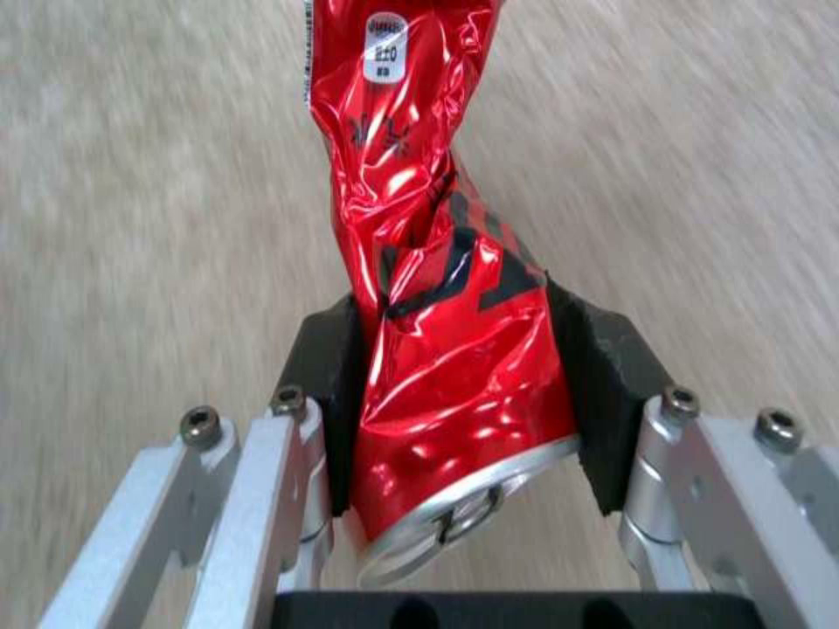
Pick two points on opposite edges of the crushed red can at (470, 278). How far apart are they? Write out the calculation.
Actual span ≈ 4.6 cm
Edge pixels: (354, 291), (542, 270)
Apparent span = √((542 − 354)² + (291 − 270)²) = 189 px
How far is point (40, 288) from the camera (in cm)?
16.9
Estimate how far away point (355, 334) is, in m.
0.10
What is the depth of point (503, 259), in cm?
10.1
